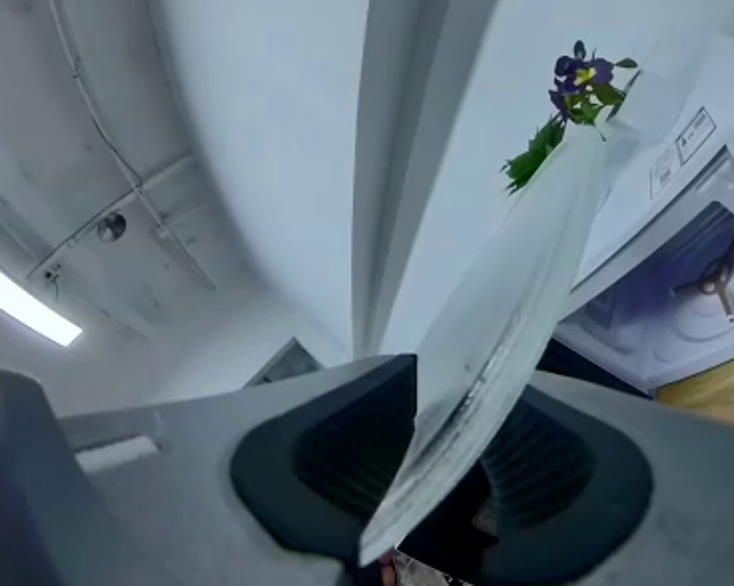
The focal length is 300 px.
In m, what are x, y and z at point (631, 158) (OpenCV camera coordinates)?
(0.362, -0.174, 0.283)

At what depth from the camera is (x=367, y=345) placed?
2.602 meters

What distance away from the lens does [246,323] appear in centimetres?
329.1

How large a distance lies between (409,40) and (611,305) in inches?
26.30

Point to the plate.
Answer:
(513,282)

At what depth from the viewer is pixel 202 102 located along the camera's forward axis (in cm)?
116.6

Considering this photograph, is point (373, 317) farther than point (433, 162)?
Yes

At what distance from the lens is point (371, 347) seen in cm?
258.2

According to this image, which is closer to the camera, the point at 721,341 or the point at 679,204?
the point at 679,204

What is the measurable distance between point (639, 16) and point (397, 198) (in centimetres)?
78.5

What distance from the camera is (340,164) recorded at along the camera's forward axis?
73.7 centimetres

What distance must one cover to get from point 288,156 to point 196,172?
1.629 meters

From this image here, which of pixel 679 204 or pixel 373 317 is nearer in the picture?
pixel 679 204

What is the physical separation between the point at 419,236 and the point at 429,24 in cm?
65.4

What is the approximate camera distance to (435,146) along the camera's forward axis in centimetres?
66.8

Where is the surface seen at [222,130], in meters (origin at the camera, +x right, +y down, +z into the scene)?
(-0.666, -0.660, 1.192)

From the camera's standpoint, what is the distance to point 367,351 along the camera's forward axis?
274.5 cm

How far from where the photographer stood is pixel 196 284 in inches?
126.18
